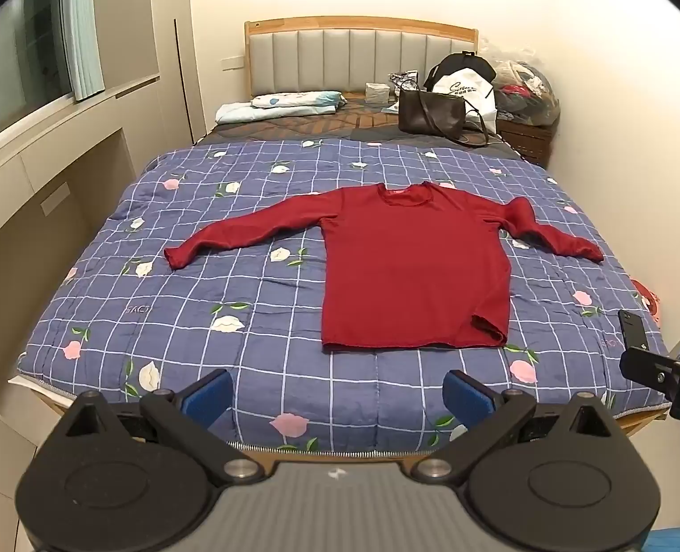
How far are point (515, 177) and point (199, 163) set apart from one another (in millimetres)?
1098

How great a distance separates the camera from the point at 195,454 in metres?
0.060

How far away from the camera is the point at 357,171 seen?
3.209 ft

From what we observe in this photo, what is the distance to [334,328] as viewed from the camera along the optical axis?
532mm

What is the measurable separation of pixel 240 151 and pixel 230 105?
77.4 cm

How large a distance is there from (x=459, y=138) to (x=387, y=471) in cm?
155.4

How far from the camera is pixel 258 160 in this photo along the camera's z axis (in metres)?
1.041

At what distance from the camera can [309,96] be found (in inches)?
63.08

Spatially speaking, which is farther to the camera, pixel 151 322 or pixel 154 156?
pixel 154 156

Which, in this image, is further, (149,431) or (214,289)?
(214,289)

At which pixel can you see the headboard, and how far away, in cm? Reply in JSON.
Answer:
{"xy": [358, 52], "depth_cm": 175.8}

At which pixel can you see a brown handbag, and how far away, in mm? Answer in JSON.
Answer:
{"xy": [430, 111], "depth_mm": 1325}

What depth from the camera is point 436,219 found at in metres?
0.779

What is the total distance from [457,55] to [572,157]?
1.039 meters

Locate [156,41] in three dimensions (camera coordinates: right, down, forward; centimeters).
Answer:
(-110.7, -145.3, 140.2)

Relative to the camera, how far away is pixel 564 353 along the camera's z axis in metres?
0.484

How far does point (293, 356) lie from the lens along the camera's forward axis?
50.6 cm

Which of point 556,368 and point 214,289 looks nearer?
point 556,368

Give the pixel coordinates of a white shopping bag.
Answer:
[468,94]

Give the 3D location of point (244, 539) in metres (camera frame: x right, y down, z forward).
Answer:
(-0.015, 0.041, 0.038)

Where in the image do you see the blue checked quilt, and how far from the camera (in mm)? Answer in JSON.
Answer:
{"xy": [254, 292], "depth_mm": 610}
